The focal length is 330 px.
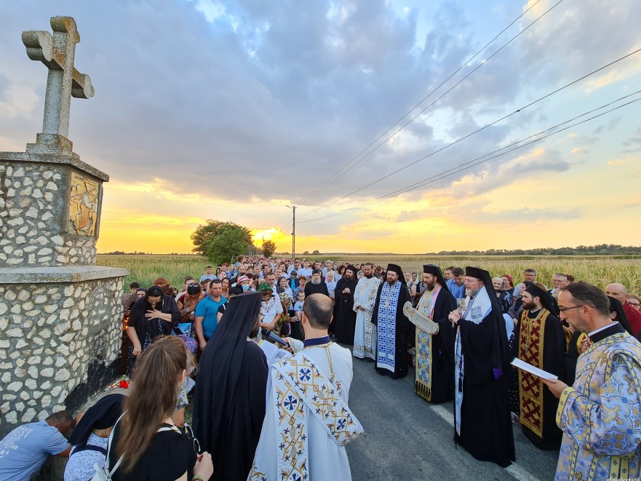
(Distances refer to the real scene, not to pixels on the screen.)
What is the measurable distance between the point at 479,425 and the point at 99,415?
3636 millimetres

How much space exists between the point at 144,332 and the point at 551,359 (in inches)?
221

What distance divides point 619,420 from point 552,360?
7.52 feet

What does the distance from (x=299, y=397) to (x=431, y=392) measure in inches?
140

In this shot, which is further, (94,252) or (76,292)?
(94,252)

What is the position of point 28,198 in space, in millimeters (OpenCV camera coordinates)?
(-3659, -525, 4114)

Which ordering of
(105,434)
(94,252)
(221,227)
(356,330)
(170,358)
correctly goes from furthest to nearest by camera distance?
(221,227), (356,330), (94,252), (105,434), (170,358)

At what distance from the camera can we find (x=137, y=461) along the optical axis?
59.0 inches

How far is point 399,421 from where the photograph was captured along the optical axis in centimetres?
441

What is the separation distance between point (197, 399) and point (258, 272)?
30.3ft

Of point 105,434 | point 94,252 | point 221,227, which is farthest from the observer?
point 221,227

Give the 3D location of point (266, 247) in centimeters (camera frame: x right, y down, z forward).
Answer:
(-1112, 140, 6792)

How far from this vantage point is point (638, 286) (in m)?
11.2

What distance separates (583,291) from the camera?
249 cm

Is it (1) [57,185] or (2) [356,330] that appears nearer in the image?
(1) [57,185]

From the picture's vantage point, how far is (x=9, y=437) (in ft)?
9.17

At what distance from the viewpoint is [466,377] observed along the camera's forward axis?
12.3 ft

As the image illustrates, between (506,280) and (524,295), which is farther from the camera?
(506,280)

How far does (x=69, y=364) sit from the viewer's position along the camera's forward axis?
13.0ft

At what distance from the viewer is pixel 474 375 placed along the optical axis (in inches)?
144

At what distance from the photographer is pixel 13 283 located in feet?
12.4

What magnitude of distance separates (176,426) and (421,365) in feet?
14.5

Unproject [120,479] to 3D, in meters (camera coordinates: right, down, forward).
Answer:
(-0.92, 1.09, 1.51)
